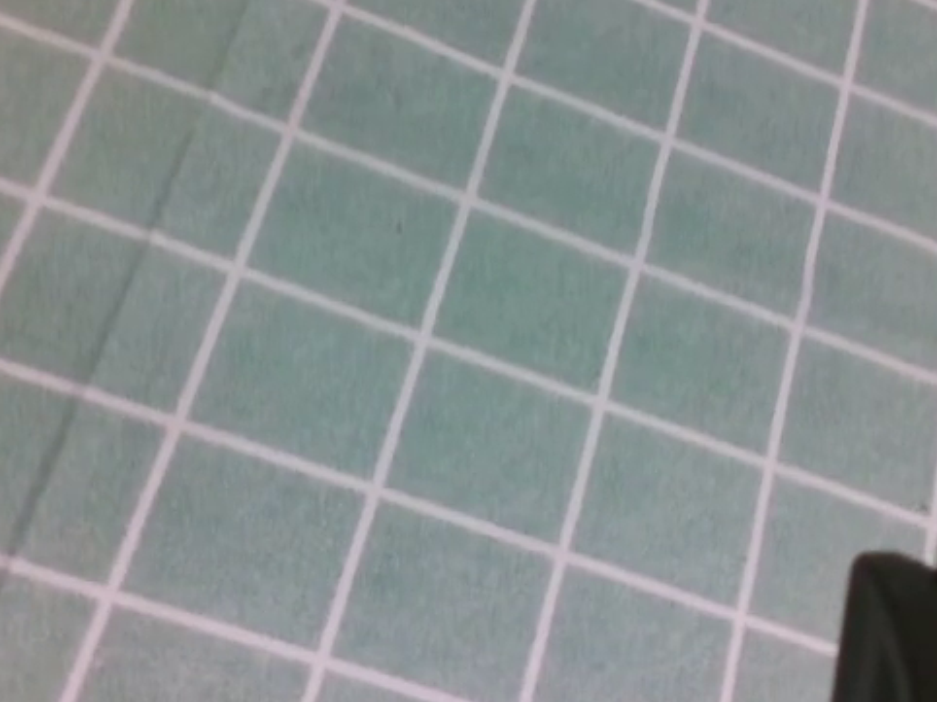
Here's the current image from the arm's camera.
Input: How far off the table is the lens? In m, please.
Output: 0.282 m
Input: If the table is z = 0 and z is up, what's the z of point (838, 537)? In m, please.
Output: 0.000 m
